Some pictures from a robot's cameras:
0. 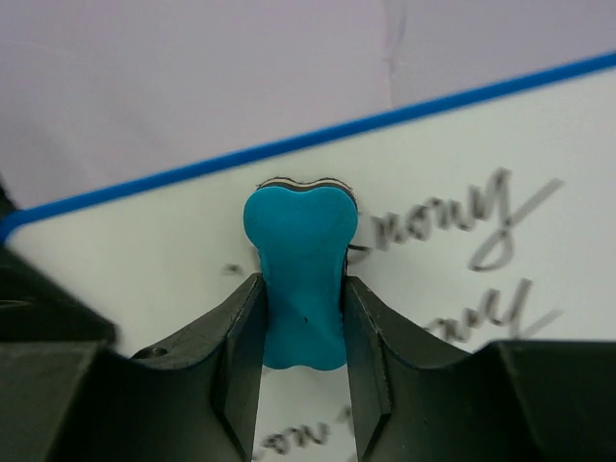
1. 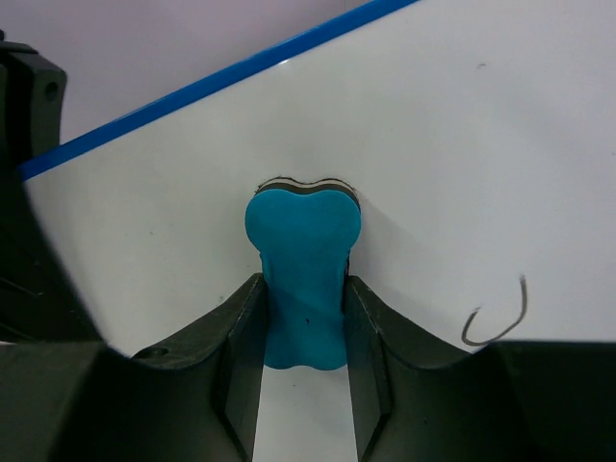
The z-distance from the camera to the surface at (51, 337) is 0.159 m.
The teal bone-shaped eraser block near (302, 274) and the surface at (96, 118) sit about 0.433 m from each other.
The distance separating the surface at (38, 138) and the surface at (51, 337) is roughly 0.083 m.
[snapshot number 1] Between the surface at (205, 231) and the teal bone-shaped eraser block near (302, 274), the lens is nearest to the teal bone-shaped eraser block near (302, 274).
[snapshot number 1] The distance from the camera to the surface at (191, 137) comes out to 0.143 m.
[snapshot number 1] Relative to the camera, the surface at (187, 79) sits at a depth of 0.478 m.
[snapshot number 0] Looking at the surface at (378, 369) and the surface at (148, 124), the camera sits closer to the surface at (378, 369).
